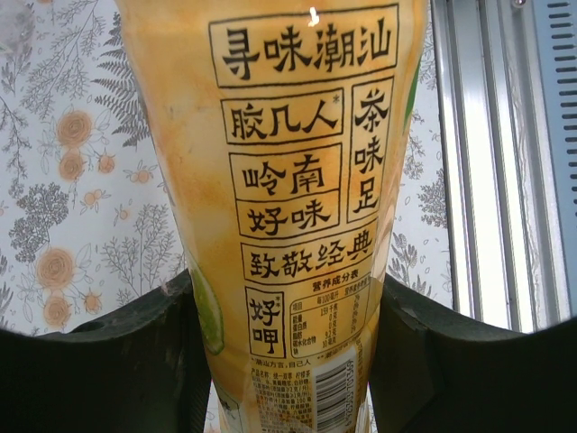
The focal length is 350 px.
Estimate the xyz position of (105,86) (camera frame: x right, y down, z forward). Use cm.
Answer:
(-19.2, -14.0, 37.5)

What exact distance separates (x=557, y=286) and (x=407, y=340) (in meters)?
0.296

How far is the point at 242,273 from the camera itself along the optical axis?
0.230 ft

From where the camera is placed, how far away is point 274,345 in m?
0.078

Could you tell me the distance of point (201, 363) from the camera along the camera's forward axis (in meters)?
0.105

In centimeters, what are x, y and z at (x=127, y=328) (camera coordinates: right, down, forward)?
(-3.2, 2.3, 7.2)

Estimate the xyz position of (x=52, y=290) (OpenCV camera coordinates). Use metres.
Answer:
(-0.232, 0.072, 0.348)

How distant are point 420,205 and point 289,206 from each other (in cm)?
28.4

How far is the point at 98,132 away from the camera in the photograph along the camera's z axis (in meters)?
0.368

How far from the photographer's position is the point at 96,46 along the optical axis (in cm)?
38.4

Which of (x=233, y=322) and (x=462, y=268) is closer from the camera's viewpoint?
(x=233, y=322)

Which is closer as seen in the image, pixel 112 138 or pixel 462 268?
pixel 462 268

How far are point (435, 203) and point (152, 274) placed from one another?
27.2 cm

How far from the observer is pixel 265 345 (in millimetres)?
78

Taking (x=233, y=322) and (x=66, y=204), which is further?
(x=66, y=204)

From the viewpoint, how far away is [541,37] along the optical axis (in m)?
0.326

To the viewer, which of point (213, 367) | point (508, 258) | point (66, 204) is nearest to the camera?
point (213, 367)

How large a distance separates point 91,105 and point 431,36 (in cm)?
35.5

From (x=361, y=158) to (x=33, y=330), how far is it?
1.328ft

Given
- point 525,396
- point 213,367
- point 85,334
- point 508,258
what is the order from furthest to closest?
point 508,258, point 213,367, point 85,334, point 525,396

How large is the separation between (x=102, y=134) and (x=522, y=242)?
416 mm

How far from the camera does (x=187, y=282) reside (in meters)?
0.101

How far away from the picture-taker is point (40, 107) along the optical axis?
15.00 inches
